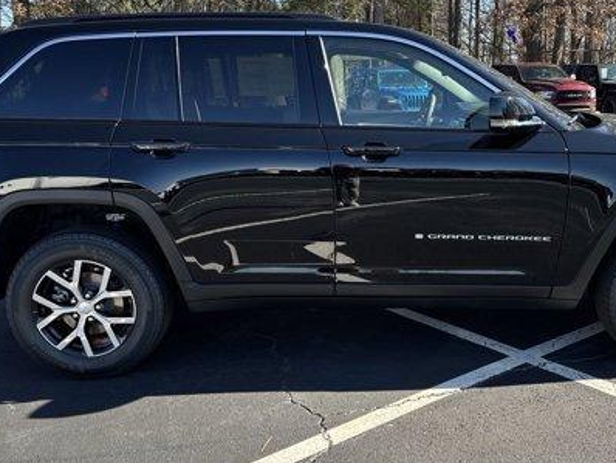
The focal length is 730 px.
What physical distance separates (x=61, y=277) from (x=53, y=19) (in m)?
1.46

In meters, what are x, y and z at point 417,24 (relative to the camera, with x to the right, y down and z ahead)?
(5.22, -9.91, 34.52)

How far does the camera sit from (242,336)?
4730 millimetres

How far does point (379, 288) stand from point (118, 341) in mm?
1474

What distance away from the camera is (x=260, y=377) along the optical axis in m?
4.10

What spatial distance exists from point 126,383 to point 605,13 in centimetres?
3309

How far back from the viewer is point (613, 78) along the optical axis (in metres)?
24.2

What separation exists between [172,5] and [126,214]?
2406 cm

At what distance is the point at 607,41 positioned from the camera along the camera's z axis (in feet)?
124

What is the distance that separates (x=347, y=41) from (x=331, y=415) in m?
1.96

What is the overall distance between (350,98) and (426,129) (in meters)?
0.44

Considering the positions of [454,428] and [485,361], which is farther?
[485,361]

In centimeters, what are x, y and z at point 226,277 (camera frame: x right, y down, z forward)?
(-44, 25, 400)

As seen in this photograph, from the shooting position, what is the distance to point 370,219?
383 centimetres

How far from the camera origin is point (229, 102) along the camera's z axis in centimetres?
392

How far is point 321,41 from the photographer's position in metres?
3.91

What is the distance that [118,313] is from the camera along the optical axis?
4.09 m

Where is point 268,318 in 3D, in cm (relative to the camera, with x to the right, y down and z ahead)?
(-27, 60, 504)

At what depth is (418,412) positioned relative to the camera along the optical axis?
360 centimetres
